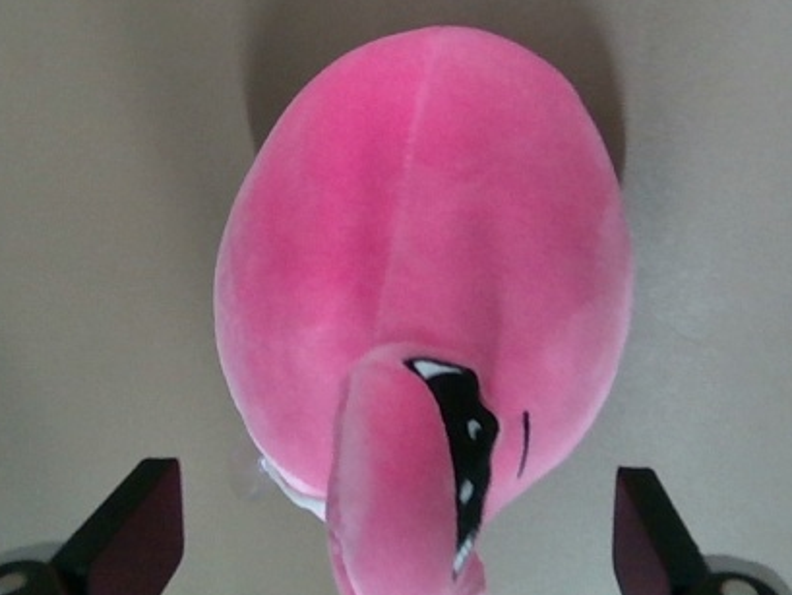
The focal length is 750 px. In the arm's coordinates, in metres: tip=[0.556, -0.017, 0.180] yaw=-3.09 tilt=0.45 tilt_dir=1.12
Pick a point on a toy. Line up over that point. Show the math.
Toy: at (423, 262)
Going straight down, the gripper lands at: (398, 513)
Offset right in the image: about -0.006 m (as if seen from straight overhead; perspective puts the point's pixel right of the landing spot)
Offset up in the image: about 0.030 m
Image right, in the arm's axes = (cos(yaw), sin(yaw)) = (cos(-3.09), sin(-3.09)) = (-0.999, -0.052)
Image up, in the arm's axes = (-sin(yaw), cos(yaw)) = (0.052, -0.999)
Move = offset right * image right + offset up * image up = -0.006 * (-0.999, -0.052) + 0.030 * (0.052, -0.999) = (0.008, -0.030) m
Goal = tip + move = (0.556, -0.017) + (0.008, -0.030) = (0.564, -0.047) m
Length of the move = sqrt(0.008^2 + (-0.030)^2) = 0.031 m
Already lined up (within 0.02 m)? 0.031 >= 0.02, so no
